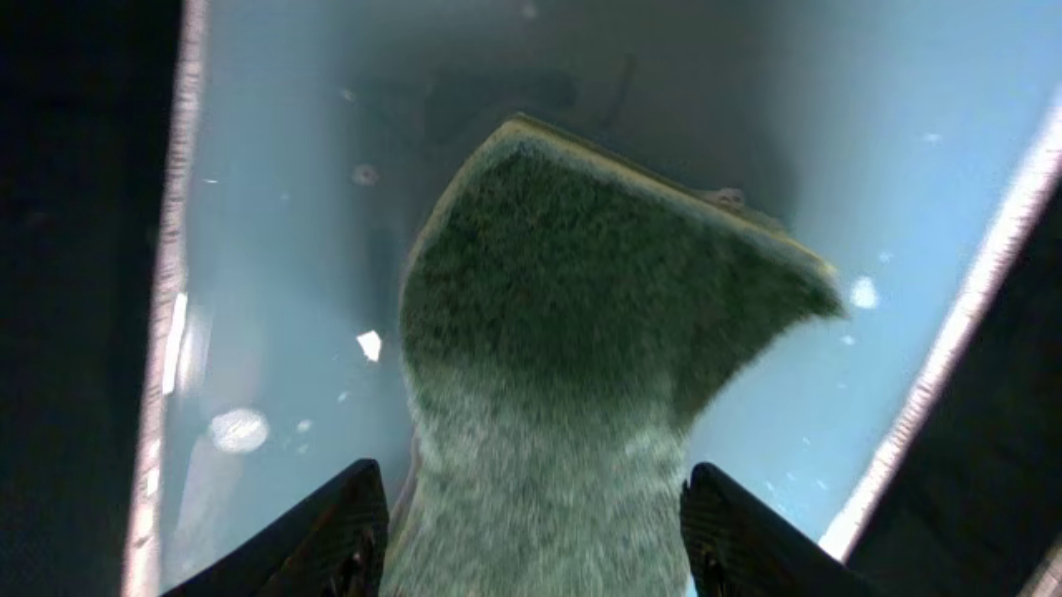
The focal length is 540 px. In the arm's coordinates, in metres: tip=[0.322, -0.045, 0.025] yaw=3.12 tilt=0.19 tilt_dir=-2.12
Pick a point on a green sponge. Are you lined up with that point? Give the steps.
Green sponge: pixel (583, 332)
Spot straight below the gripper: (527, 467)
Gap right in the image ≈ 0.009 m
Gap up in the image ≈ 0.026 m
Image right, in the arm's axes = (cos(yaw), sin(yaw)) = (cos(3.12), sin(3.12)) = (-1.000, 0.022)
Image up, in the arm's axes = (-sin(yaw), cos(yaw)) = (-0.022, -1.000)
Move = gap right * image right + gap up * image up = 0.009 * (-1.000, 0.022) + 0.026 * (-0.022, -1.000) = (-0.010, -0.026) m
Goal = tip + move = (0.322, -0.045) + (-0.010, -0.026) = (0.312, -0.071) m
Length of the move = sqrt((-0.010)^2 + (-0.026)^2) = 0.028 m
Lined up (within 0.02 m)? 0.028 >= 0.02, so no
